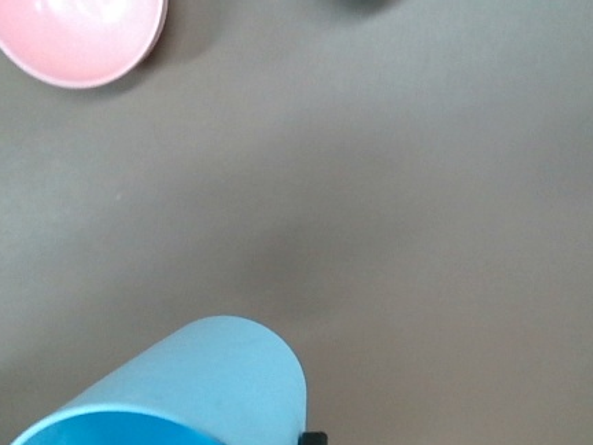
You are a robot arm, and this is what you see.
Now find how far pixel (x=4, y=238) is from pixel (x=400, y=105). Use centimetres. 36.2
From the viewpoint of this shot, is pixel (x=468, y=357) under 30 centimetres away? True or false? false
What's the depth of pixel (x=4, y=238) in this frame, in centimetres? 48.6
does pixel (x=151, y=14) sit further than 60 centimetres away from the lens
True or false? false
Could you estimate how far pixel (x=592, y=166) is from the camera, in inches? 16.2
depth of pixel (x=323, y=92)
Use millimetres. 424
